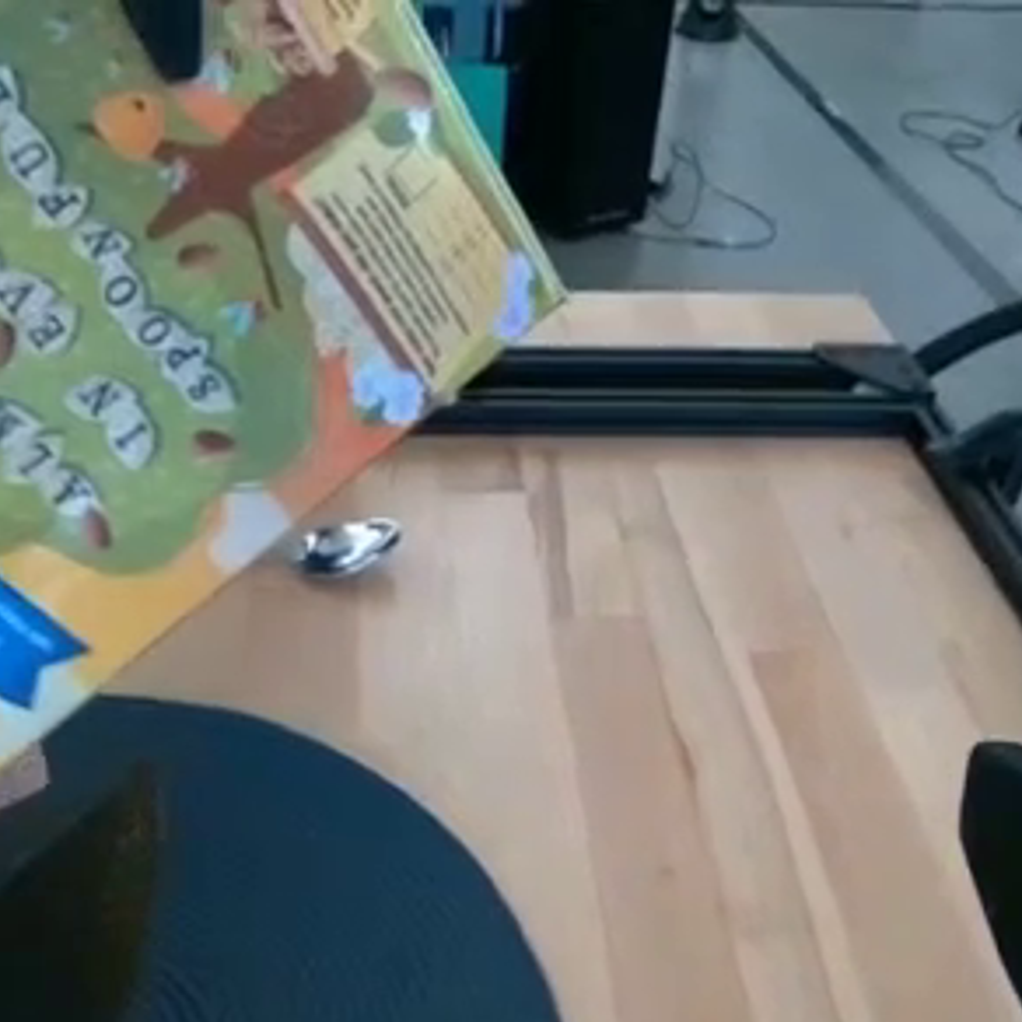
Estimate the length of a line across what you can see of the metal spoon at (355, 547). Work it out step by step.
True size ≈ 5.5 cm
Endpoints: (295, 558), (402, 540)
Size in pixels = √((402 - 295)² + (558 - 540)²) = 109 px
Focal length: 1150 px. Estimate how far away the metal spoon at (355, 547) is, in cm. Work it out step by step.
Depth = focal length · true size / size in pixels = 1150 · 5.5 / 109 = 58.0 cm
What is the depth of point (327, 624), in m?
0.563
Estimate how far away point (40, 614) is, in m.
0.330
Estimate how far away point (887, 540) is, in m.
0.624
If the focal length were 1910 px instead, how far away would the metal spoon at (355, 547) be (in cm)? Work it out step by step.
Depth = focal length · true size / size in pixels = 1910 · 5.5 / 109 = 96.4 cm
